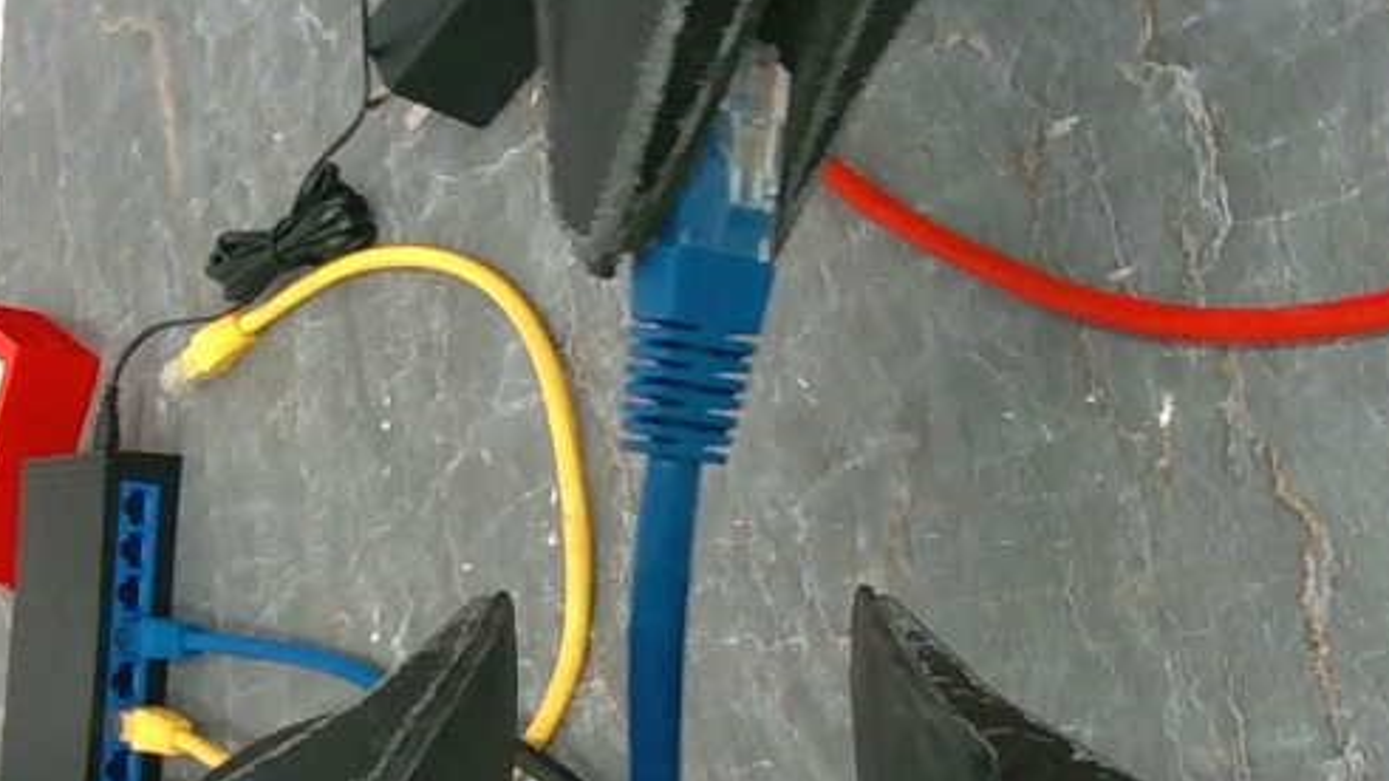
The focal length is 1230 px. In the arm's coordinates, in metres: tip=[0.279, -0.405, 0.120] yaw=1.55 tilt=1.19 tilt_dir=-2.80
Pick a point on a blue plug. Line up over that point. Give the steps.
Blue plug: pixel (739, 128)
Spot straight below the gripper: (1058, 643)
Gap right in the picture ≈ 0.025 m (measured in the arm's xy plane; from this camera angle, the point appears left of the landing spot)
Gap up in the picture ≈ 0.050 m
Picture right, in the arm's axes = (cos(yaw), sin(yaw)) = (cos(1.55), sin(1.55)) = (0.021, 1.000)
Picture up, in the arm's axes = (-sin(yaw), cos(yaw)) = (-1.000, 0.021)
Move = gap right · picture right + gap up · picture up = 0.025 · (0.021, 1.000) + 0.050 · (-1.000, 0.021) = (-0.049, 0.026) m
New position = tip + move = (0.279, -0.405) + (-0.049, 0.026) = (0.230, -0.379) m
Length of the move = √((-0.049)² + 0.026²) = 0.055 m
Lined up to begin with (within 0.02 m)? 0.055 ≥ 0.02, so no
